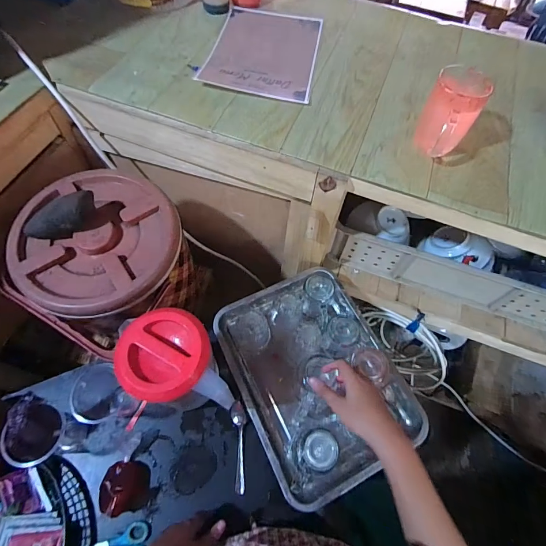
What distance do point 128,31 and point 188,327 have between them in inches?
25.86

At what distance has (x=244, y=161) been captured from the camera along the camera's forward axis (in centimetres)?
60.8

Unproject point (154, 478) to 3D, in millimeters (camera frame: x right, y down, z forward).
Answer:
(-202, 349, 602)

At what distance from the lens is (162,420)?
645mm

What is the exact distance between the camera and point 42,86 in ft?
2.022

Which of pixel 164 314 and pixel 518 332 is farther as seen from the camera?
pixel 518 332

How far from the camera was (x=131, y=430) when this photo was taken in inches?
24.57

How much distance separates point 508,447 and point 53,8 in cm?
175.6

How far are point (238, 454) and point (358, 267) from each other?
0.476 meters

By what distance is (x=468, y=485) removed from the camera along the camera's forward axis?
1251mm

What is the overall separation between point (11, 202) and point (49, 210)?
0.553 feet

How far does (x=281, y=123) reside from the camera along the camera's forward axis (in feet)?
1.957

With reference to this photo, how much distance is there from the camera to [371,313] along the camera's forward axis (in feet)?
2.974

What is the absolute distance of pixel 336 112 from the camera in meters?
0.617

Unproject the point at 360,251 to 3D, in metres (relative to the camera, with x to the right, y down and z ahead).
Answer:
(0.202, -0.050, 0.789)

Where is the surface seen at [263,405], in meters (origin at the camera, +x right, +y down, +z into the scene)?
(-0.017, 0.249, 0.660)

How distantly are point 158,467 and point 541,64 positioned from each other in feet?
3.499

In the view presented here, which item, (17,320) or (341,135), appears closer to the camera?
(341,135)

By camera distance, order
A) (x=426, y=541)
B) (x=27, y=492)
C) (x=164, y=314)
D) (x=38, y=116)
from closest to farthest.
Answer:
1. (x=426, y=541)
2. (x=164, y=314)
3. (x=27, y=492)
4. (x=38, y=116)

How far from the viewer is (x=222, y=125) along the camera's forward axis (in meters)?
0.594

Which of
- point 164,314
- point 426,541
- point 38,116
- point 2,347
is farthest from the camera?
point 2,347

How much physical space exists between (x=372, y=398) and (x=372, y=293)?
1.282 ft

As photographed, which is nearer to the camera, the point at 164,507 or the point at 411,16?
the point at 164,507
